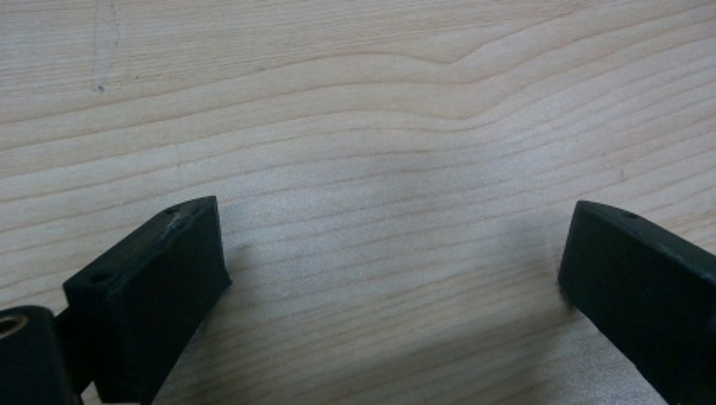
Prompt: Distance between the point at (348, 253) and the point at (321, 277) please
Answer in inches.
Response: 0.4 in

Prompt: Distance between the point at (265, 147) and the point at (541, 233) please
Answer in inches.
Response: 3.4 in

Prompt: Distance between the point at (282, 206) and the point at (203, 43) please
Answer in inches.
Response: 3.0 in

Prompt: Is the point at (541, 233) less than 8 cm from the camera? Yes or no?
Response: no

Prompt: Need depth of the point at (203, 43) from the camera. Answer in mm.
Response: 135 mm

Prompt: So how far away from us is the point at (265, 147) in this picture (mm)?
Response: 116 mm

